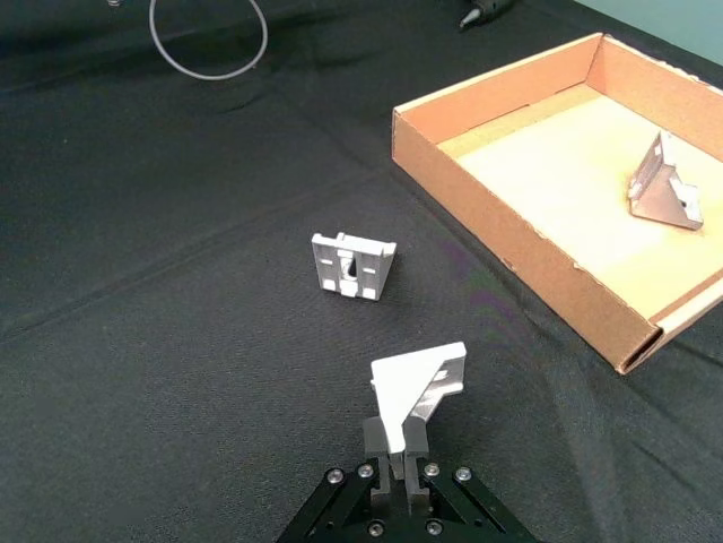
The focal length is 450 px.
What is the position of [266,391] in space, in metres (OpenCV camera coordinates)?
(-0.045, 0.057, 0.214)

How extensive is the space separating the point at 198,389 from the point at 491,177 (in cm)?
22.6

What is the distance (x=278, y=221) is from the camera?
0.283 m

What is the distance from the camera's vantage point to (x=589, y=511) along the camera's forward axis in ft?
0.593

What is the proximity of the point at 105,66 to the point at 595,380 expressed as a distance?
0.463 meters

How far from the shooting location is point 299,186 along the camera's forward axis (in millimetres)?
302

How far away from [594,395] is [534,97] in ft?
0.806

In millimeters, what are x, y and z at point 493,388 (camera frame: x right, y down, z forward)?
(64, 56, 213)

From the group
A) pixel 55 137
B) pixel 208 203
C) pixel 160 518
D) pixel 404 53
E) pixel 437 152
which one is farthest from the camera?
pixel 404 53

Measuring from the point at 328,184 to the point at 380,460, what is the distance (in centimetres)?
20.3

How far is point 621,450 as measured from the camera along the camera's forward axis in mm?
195

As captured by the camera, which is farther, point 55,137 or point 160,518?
point 55,137

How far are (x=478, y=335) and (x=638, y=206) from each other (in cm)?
13.8

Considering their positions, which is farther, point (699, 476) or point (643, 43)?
point (643, 43)

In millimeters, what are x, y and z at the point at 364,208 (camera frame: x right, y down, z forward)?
(2, -41, 288)

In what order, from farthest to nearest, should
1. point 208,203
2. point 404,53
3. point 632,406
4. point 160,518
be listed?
point 404,53, point 208,203, point 632,406, point 160,518

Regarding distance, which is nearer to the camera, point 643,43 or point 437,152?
point 437,152

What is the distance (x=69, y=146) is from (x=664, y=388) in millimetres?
413

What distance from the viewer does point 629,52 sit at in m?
0.335

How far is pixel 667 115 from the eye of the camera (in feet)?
1.088

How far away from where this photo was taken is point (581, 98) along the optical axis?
36.3 cm

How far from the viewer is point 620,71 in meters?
0.347

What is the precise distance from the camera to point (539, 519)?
179 mm
